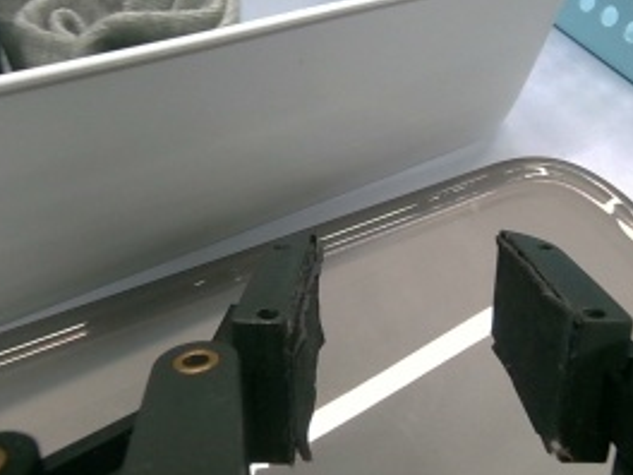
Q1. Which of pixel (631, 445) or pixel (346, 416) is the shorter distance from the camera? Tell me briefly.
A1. Pixel (631, 445) is nearer.

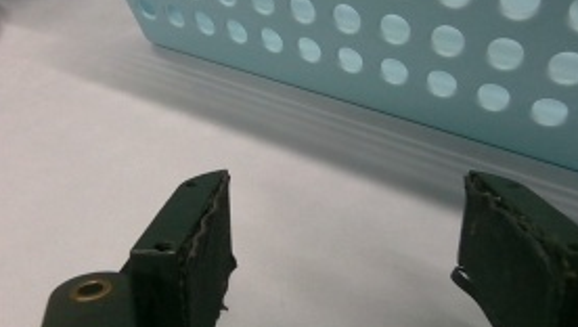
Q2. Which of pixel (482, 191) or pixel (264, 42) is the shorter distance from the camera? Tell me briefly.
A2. Pixel (482, 191) is nearer.

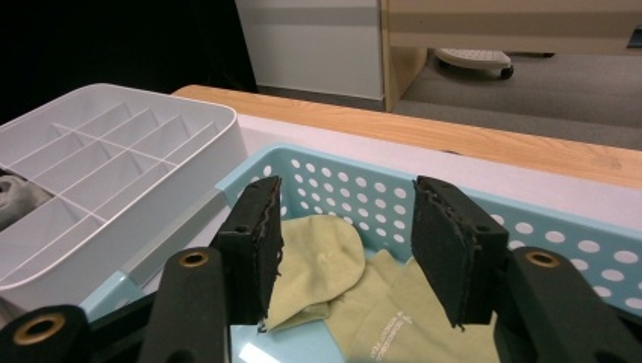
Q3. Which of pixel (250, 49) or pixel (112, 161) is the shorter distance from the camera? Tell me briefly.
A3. Pixel (112, 161) is nearer.

